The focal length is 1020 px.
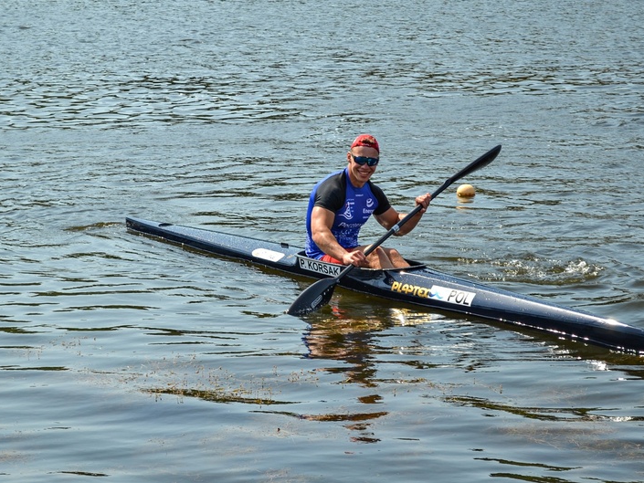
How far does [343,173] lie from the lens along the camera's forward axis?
933 centimetres

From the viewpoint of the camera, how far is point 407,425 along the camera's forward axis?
6.00m

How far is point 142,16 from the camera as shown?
34879mm

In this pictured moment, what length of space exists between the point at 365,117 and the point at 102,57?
33.8 feet

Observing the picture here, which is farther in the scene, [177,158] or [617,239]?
[177,158]

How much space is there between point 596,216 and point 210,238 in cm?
468

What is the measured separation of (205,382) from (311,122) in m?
12.5

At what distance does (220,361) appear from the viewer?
23.9 ft

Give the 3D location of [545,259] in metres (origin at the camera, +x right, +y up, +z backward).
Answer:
(2.31, -0.19, -10.46)

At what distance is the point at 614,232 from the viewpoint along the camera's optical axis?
37.6 ft

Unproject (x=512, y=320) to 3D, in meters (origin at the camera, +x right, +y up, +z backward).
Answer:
(1.57, -0.66, -8.38)

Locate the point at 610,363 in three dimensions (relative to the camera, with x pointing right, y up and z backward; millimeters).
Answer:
(2104, -892, -7375)

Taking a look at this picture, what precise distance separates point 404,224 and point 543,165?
6.42 meters

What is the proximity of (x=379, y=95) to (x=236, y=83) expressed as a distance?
3702mm

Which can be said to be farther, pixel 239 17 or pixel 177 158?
pixel 239 17

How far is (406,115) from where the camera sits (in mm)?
19306

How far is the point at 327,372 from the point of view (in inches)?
279

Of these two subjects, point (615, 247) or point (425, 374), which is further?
point (615, 247)

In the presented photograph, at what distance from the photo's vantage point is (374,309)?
9056 mm

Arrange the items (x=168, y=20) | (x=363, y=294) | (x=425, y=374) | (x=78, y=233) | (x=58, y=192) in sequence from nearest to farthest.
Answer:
(x=425, y=374) → (x=363, y=294) → (x=78, y=233) → (x=58, y=192) → (x=168, y=20)

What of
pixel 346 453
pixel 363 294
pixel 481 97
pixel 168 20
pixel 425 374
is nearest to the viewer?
pixel 346 453

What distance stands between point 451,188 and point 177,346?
24.6 ft

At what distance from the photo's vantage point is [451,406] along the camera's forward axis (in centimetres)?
634
